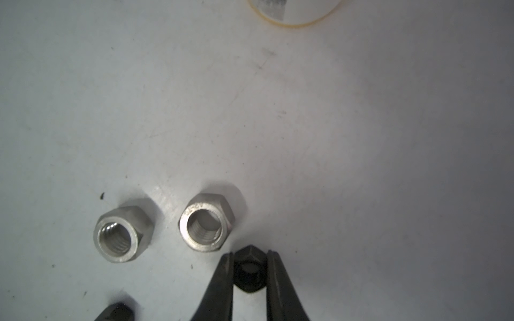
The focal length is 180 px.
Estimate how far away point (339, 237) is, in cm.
9.2
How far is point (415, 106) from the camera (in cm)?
8.4
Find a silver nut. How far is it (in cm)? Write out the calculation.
Location: (207, 218)
Edge pixels: (184, 209), (228, 233)
Size in pixels = √((228 − 184)² + (233 − 209)²) = 50 px
Physical size ≈ 2.4 cm
Distance = focal length × physical size / size in pixels = 180 × 2.4 / 50 = 8.6 cm
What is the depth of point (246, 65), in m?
0.086
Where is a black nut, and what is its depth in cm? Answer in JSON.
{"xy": [250, 259], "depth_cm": 8.8}
